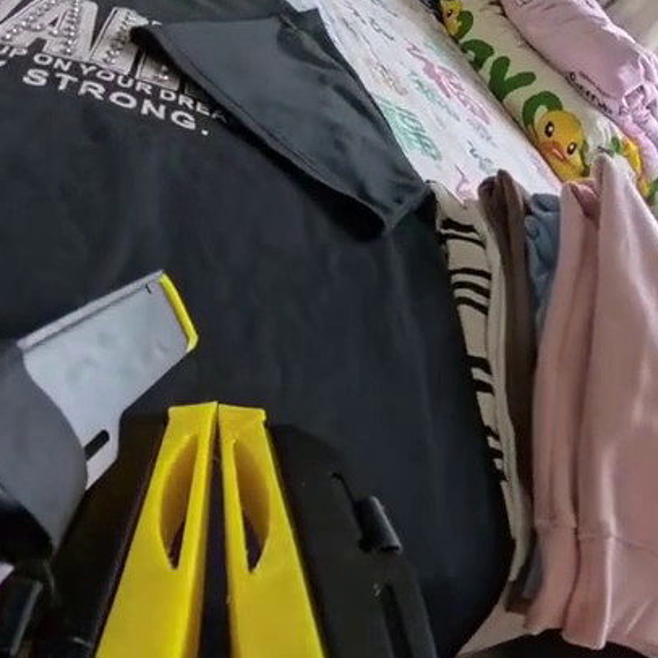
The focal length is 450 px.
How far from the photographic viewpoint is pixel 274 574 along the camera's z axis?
6.8cm

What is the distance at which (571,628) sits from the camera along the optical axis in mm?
278

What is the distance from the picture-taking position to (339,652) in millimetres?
57

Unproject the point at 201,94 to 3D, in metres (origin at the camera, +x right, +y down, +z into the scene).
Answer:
(-0.087, -0.182, 0.323)

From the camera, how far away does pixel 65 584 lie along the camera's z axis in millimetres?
57

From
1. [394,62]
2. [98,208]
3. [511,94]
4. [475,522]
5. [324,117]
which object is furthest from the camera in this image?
[511,94]

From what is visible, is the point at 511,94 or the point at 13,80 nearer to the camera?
the point at 13,80

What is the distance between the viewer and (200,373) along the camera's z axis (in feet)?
0.667

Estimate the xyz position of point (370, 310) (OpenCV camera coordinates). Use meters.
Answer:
(0.027, -0.013, 0.308)

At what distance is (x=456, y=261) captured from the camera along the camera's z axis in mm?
452

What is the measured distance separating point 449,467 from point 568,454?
0.378 ft

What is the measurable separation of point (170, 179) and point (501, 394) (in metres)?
0.321

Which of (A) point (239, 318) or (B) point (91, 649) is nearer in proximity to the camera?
(B) point (91, 649)

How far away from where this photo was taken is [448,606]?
250 millimetres

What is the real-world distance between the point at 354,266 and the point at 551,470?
0.696ft

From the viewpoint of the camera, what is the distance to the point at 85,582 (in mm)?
58

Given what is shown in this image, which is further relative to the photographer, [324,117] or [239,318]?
[324,117]

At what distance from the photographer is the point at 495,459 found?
35.6 cm

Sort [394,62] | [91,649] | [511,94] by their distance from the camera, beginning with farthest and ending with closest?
[511,94] → [394,62] → [91,649]

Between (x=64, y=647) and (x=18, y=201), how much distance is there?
211mm

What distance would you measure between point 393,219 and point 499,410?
185 mm

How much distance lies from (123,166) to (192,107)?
0.098 metres

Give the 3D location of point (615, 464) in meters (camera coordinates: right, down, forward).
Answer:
(0.222, 0.088, 0.309)
